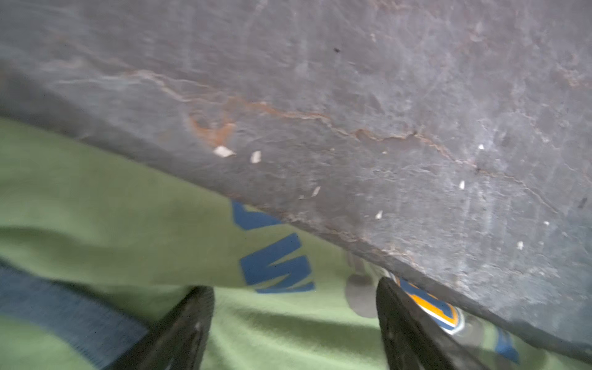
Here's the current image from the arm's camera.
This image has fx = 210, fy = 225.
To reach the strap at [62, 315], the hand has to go left.
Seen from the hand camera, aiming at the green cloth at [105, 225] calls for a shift up.
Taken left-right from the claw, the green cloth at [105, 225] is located seven centimetres to the left.
